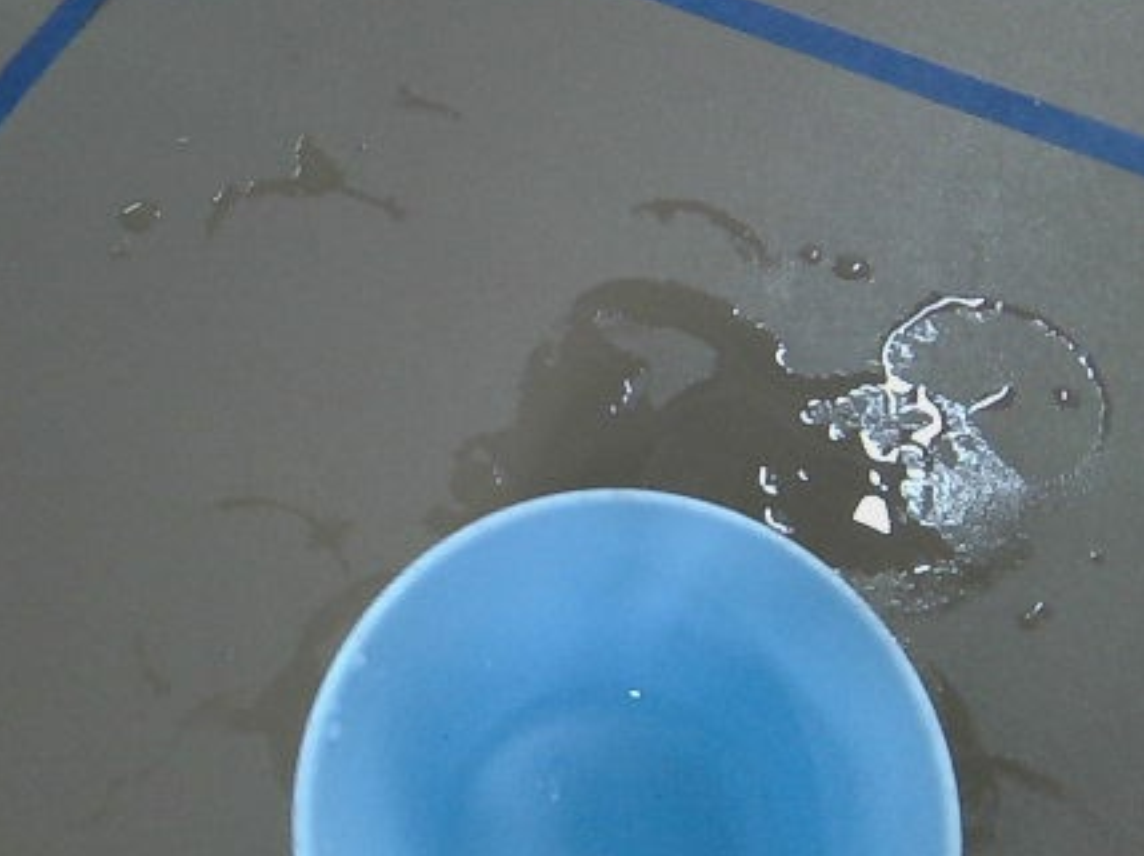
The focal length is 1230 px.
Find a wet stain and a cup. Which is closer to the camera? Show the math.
Wet stain: at (316, 174), depth ≈ 28.1 cm
Cup: at (630, 801), depth ≈ 21.2 cm
Comparison: 21.2 < 28.1
Closer: cup
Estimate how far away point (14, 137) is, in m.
0.290
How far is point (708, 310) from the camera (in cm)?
26.2
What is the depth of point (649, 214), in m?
0.272
